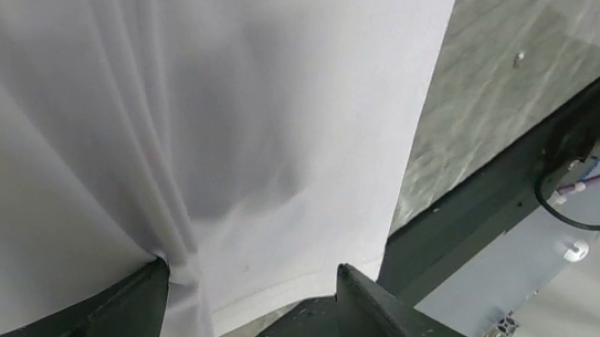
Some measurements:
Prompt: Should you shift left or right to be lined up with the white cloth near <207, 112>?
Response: Left

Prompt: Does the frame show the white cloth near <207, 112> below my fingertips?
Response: No

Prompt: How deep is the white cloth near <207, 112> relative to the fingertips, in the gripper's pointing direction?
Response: Approx. 2.3 centimetres

